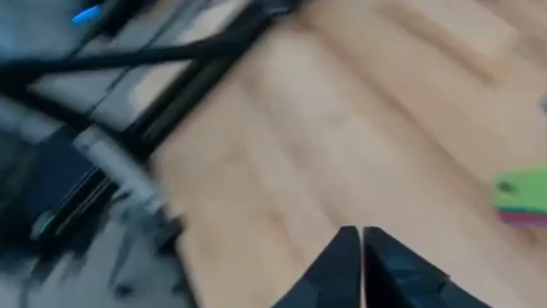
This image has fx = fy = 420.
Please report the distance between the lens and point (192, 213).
58.9 cm.

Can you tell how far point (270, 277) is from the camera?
46.4 cm.

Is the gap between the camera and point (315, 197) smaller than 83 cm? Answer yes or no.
Yes.

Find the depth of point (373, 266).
8.6 cm.

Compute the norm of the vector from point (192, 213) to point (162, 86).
26.2 cm.

